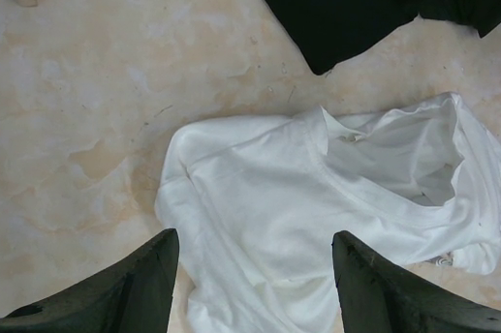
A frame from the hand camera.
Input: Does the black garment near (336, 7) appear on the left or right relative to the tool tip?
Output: right
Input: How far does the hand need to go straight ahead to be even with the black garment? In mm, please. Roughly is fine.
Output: 295
